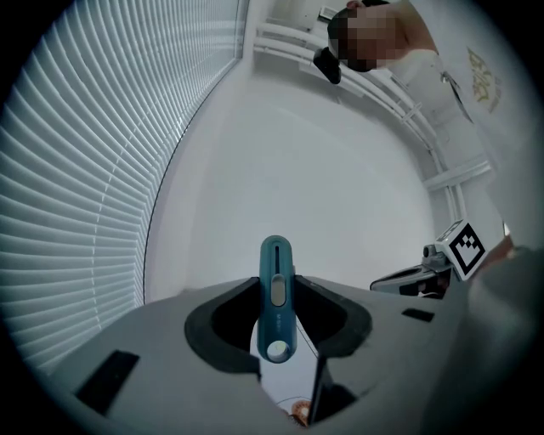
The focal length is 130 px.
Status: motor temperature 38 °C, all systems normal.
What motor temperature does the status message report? 38 °C
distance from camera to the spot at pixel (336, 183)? Depth: 81.7 cm.
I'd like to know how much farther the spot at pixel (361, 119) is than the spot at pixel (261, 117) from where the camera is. Approximately 31.8 cm.
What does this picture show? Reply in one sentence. A wide-angle gripper view shows a slim teal tool held between dark jaws, with window blinds on the left and a person with a blurred face on the right holding another device with a black-and-white marker.
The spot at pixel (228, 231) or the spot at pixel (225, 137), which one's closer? Closer: the spot at pixel (228, 231)
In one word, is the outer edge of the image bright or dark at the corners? Dark
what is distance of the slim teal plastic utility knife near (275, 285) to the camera The depth is 9.7 cm.
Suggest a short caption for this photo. Gripper holding a teal tool
